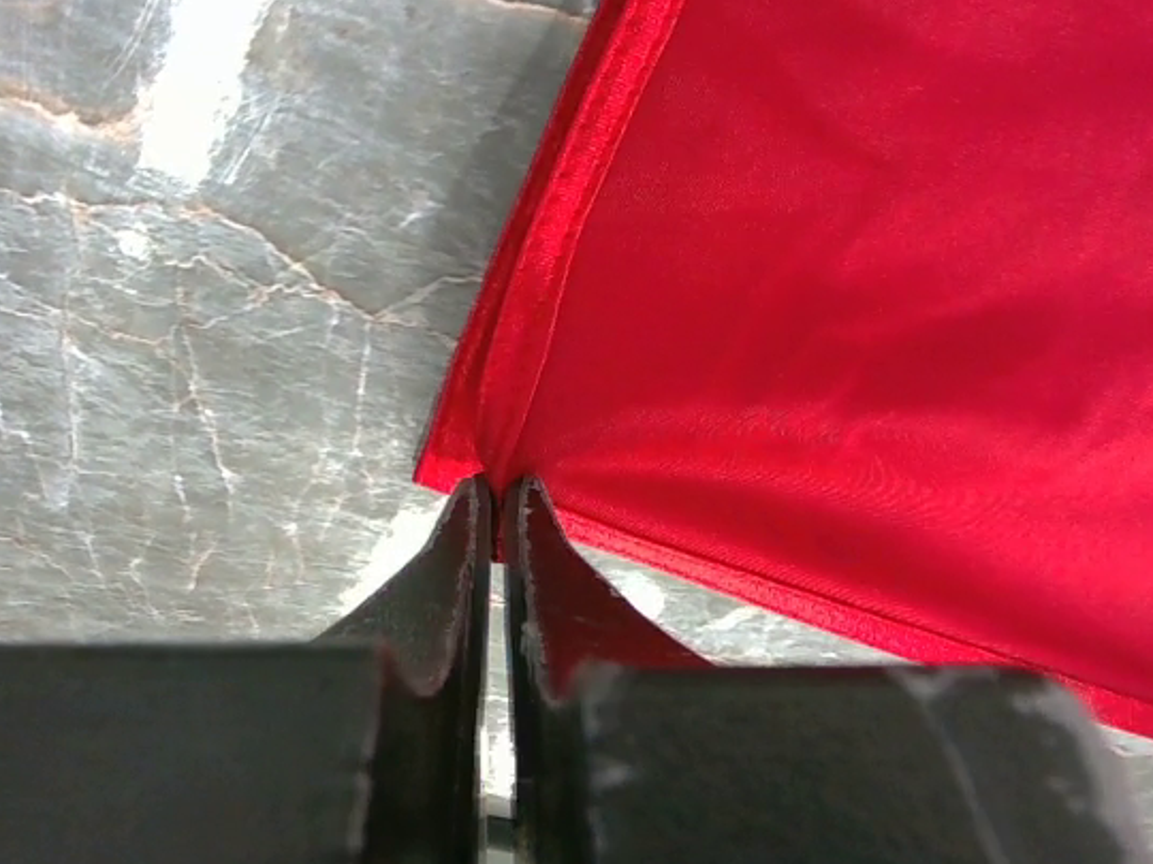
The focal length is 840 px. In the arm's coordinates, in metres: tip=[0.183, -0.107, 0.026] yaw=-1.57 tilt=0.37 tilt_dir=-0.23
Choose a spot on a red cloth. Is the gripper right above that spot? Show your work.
Red cloth: pixel (823, 338)
Spot straight below the gripper: (493, 452)
Offset right in the image ~ 0.062 m
Offset up in the image ~ 0.022 m
Image right, in the arm's axes = (cos(yaw), sin(yaw)) = (cos(-1.57), sin(-1.57)) = (0.001, -1.000)
Image up, in the arm's axes = (-sin(yaw), cos(yaw)) = (1.000, 0.001)
Move = offset right * image right + offset up * image up = 0.062 * (0.001, -1.000) + 0.022 * (1.000, 0.001) = (0.022, -0.062) m
Goal = tip + move = (0.183, -0.107) + (0.022, -0.062) = (0.205, -0.169) m
Distance to move = sqrt(0.022**2 + (-0.062)**2) = 0.066 m
Lined up (within 0.02 m)? 0.066 >= 0.02, so no
